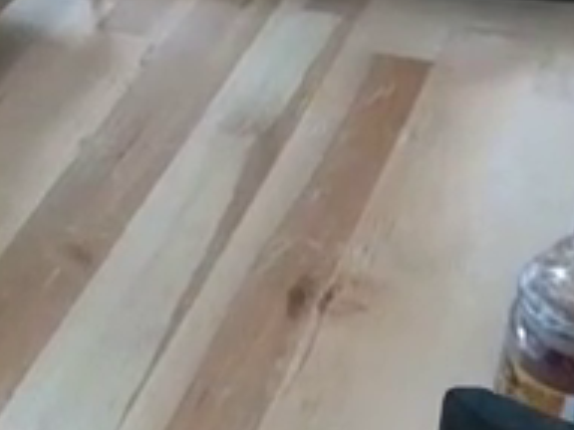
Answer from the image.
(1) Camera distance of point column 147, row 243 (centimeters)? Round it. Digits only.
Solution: 39
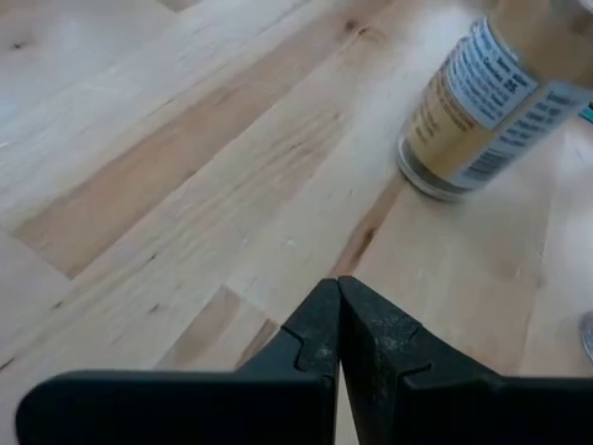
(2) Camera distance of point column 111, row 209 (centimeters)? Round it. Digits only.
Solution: 17
